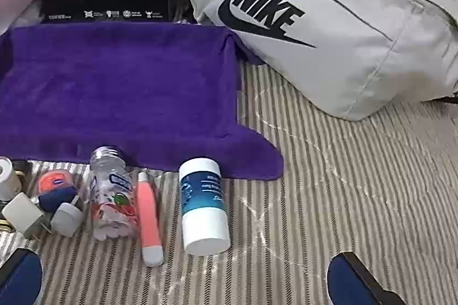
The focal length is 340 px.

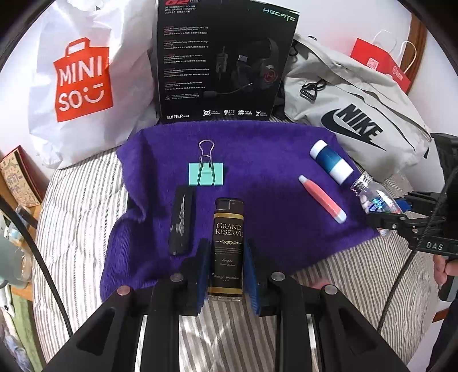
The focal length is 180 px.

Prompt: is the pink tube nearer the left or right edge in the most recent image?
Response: right

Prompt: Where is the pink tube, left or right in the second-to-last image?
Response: left

